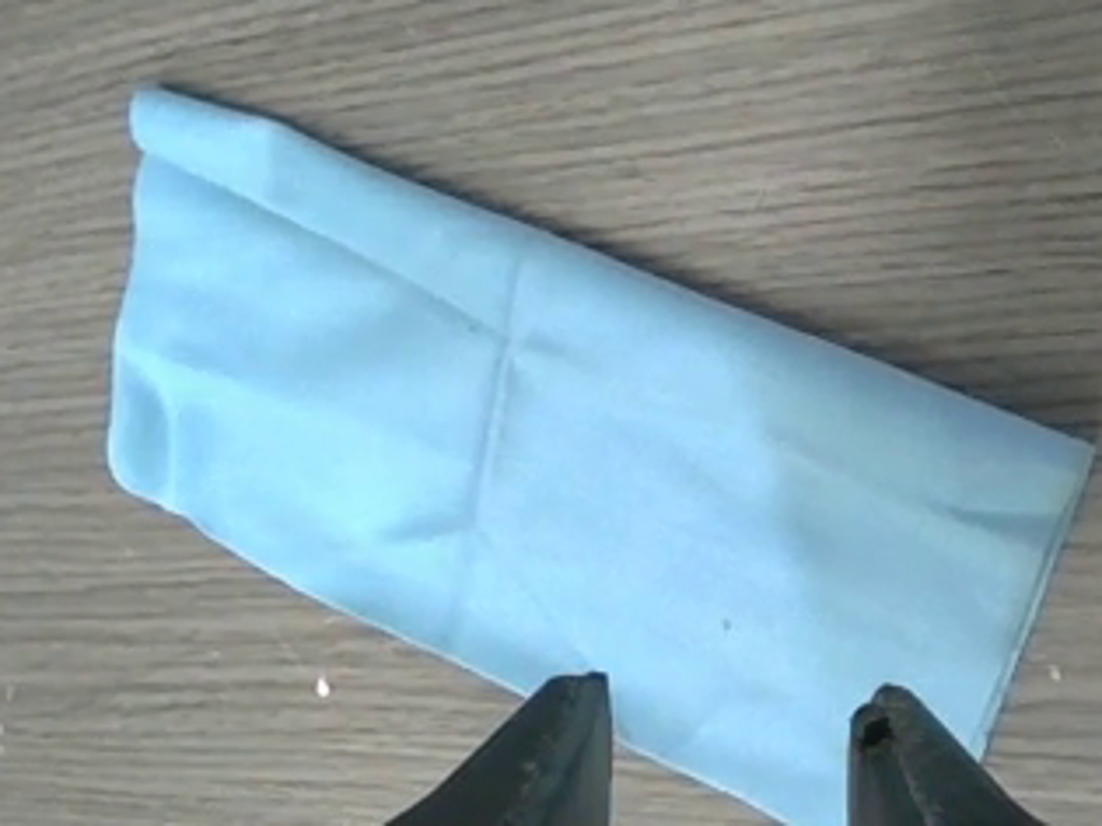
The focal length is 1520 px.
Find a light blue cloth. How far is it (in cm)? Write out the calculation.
Location: (575, 474)
Edge pixels: (123, 312), (1014, 666)
Span in pixels = √((1014 − 123)² + (666 − 312)²) = 959 px
Physical span ≈ 13.7 cm
Depth = focal length × physical span / span in pixels = 1520 × 13.7 / 959 = 21.7 cm
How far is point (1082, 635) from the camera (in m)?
0.190
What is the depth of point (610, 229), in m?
0.191
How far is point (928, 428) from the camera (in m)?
0.180
